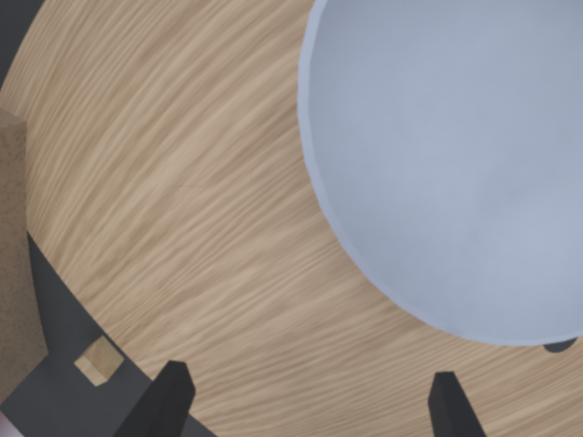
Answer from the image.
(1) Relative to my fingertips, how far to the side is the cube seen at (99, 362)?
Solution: The side-to-side move that centers the gripper on the cube seen at (99, 362) is 15.3 centimeters left.
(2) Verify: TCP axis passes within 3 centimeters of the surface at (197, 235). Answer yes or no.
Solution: No
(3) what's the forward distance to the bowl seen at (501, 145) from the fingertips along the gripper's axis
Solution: Moving straight along its axis, the tool tip reaches the level of the bowl after 5.0 centimeters.
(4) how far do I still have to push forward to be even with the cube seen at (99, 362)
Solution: Ignoring sideways offset, the cube seen at (99, 362) is ahead of the fingertips along the approach axis by 6.0 centimeters.
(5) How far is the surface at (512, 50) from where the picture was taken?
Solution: The distance between the lens and the surface at (512, 50) is 10.2 centimeters.
